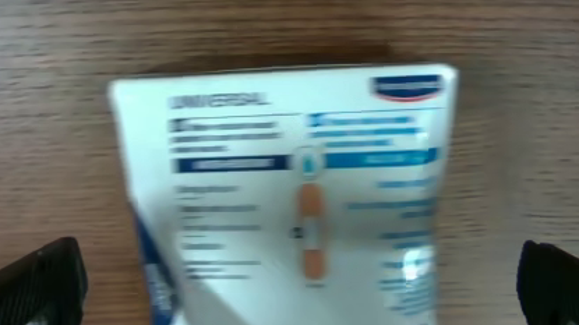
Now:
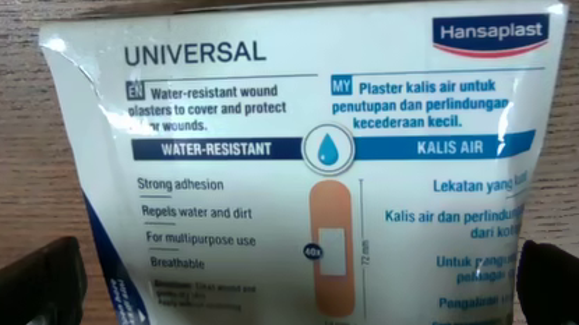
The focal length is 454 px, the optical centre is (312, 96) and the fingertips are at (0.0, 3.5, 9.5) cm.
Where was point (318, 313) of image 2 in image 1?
[303, 277]
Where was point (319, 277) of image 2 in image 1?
[303, 251]
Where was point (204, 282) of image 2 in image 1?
[223, 259]
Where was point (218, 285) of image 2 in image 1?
[233, 261]
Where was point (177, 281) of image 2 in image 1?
[204, 259]
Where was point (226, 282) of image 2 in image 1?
[239, 258]
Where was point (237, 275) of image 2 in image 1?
[247, 253]
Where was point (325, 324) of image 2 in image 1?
[306, 286]
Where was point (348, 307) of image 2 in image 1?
[323, 272]
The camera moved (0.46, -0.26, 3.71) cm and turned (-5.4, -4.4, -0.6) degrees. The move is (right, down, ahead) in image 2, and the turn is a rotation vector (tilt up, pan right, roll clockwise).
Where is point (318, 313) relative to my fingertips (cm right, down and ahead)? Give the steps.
Match in image 1: (303, 277)
Lens distortion: small
With the camera's turn undone = (303, 277) rotated by (5.4, 4.4, 0.6) degrees = (336, 229)
Disparity in y = 229 - 313 = -84 px
Pixels from centre = 229 - 96 = 133 px
Depth = (focal length · move down - pixels from centre · move ahead) / disparity = (454 · (-0.26) - 133 · 3.71) / (-84) = (-118.04 - 493.43) / (-84) = -611.47 / (-84) = 7.3 cm
Right of the camera = (x - centre x) · depth / focal length = (318 - 312) · 7.3 / 454 = 0.1 cm
Down from the camera = (y - centre y) · depth / focal length = (313 - 96) · 7.3 / 454 = 3.5 cm
Offset = (right, down, depth) - fingertips = (0.1, 3.5, 7.3) - (0.0, 3.5, 9.5) = (0.1, 0.0, -2.2) cm
Between the fingers? yes
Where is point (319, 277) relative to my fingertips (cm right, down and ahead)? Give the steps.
Match in image 1: (303, 251)
Lens distortion: small
With the camera's turn undone = (303, 251) rotated by (5.4, 4.4, 0.6) degrees = (336, 205)
Disparity in y = 205 - 277 = -72 px
Pixels from centre = 205 - 96 = 109 px
Depth = (focal length · move down - pixels from centre · move ahead) / disparity = (454 · (-0.26) - 109 · 3.71) / (-72) = (-118.04 - 404.39) / (-72) = -522.43 / (-72) = 7.3 cm
Right of the camera = (x - centre x) · depth / focal length = (319 - 312) · 7.3 / 454 = 0.1 cm
Down from the camera = (y - centre y) · depth / focal length = (277 - 96) · 7.3 / 454 = 2.9 cm
Offset = (right, down, depth) - fingertips = (0.1, 2.9, 7.3) - (0.0, 3.5, 9.5) = (0.1, -0.6, -2.2) cm
Between the fingers? maybe
